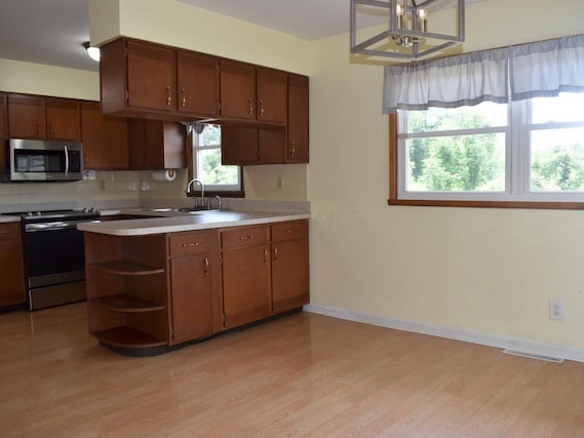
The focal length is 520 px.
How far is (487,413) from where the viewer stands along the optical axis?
259 centimetres

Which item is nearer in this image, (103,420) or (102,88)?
(103,420)

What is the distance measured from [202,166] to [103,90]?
6.76ft

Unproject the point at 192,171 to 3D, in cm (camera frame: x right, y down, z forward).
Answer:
(-107, -51, 559)

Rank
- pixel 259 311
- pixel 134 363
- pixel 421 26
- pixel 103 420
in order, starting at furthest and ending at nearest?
1. pixel 259 311
2. pixel 134 363
3. pixel 103 420
4. pixel 421 26

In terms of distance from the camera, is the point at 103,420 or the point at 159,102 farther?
the point at 159,102

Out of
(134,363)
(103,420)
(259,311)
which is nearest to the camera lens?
(103,420)

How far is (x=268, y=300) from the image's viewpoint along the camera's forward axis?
13.9 feet

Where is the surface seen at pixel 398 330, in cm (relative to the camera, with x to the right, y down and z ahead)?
(83, 87, 402)

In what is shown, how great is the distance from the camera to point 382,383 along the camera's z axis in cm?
300

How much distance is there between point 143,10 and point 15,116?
2.48m

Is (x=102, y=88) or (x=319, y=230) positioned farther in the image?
(x=319, y=230)

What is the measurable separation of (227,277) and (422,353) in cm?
150

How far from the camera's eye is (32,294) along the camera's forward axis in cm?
487

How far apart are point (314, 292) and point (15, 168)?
3108 mm

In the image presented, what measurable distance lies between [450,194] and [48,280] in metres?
3.76

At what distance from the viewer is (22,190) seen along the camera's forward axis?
5.44 m

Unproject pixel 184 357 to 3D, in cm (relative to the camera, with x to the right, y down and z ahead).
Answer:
(-73, 93, 350)

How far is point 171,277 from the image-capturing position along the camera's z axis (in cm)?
352

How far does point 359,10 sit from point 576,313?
247 cm

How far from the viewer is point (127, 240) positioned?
153 inches

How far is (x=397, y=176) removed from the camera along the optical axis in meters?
4.02

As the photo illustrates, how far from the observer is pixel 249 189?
16.4ft
